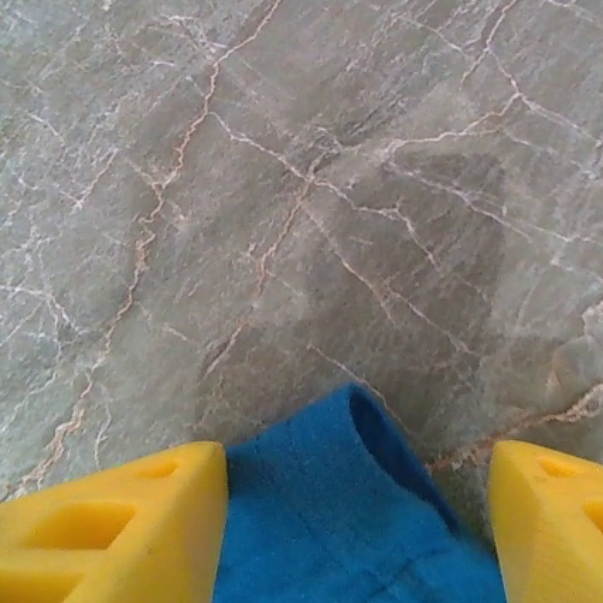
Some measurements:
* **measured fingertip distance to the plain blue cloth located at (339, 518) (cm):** 1.0
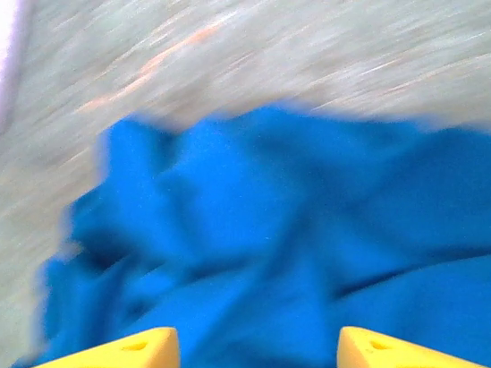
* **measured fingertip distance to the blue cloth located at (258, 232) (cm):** 9.2
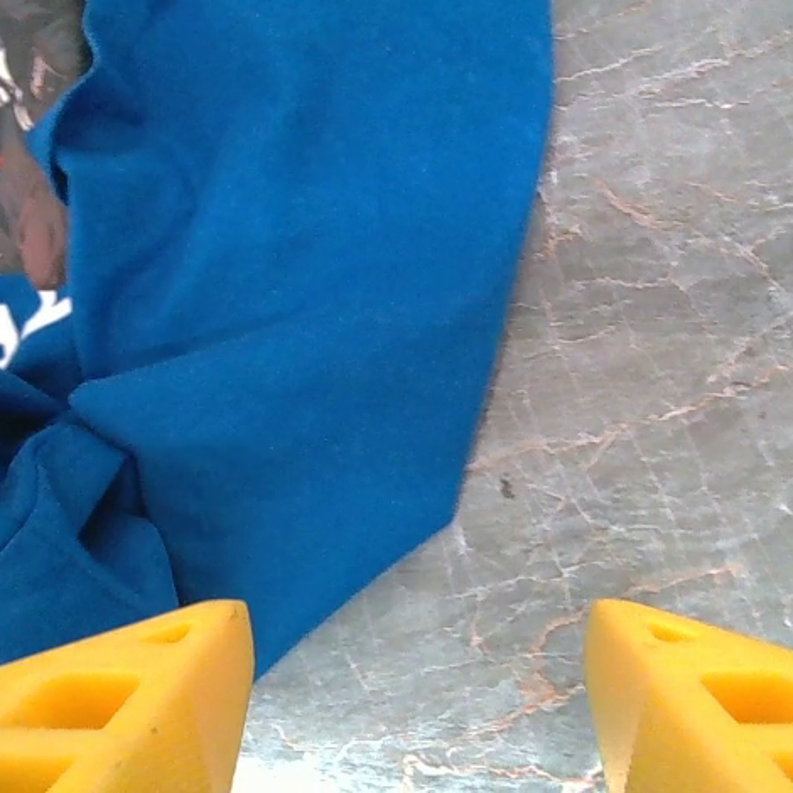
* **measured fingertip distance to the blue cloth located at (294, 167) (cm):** 17.3
